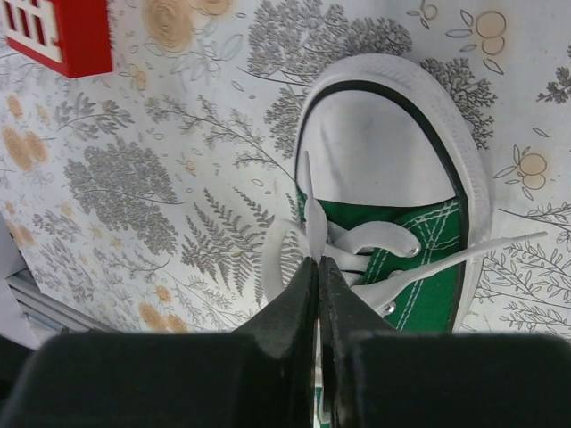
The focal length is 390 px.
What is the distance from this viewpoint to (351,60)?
15.3 cm

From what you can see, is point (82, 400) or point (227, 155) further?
point (227, 155)

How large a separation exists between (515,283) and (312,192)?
0.368ft

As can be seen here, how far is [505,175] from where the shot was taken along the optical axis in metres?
0.16

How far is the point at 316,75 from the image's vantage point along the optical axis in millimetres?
194

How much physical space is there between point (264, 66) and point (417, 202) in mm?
114

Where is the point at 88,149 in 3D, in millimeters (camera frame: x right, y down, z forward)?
(-166, -55, 343)

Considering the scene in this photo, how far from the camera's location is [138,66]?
0.865 ft

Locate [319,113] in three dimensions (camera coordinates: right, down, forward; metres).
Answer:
(0.014, -0.041, 0.157)

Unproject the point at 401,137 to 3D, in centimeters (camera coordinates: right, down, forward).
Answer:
(4.5, -2.9, 14.5)

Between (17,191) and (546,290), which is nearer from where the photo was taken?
(546,290)

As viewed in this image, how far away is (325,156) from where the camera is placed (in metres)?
0.16

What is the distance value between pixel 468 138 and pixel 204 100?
16.0 centimetres

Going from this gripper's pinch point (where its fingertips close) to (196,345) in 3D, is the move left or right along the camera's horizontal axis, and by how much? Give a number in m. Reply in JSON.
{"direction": "left", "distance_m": 0.021}

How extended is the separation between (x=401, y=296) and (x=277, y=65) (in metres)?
0.13

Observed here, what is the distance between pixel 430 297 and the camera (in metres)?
0.17

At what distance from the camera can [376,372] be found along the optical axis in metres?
0.03

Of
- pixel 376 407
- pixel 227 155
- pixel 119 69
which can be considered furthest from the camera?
pixel 119 69

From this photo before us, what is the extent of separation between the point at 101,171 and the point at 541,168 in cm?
32.9

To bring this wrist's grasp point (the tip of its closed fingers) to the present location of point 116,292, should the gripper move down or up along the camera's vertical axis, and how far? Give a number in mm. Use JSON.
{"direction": "down", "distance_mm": 66}

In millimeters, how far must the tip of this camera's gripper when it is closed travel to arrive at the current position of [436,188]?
56

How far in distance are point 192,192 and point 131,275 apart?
0.537 ft

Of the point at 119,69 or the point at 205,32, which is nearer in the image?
the point at 205,32

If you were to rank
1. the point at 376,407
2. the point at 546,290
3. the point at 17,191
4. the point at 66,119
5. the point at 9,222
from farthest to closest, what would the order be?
the point at 9,222 > the point at 17,191 > the point at 66,119 > the point at 546,290 > the point at 376,407

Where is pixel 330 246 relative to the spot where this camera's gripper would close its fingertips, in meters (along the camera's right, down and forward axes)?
(0.007, -0.005, 0.023)

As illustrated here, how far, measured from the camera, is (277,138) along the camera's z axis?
22.5 centimetres

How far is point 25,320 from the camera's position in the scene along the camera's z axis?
2.237ft
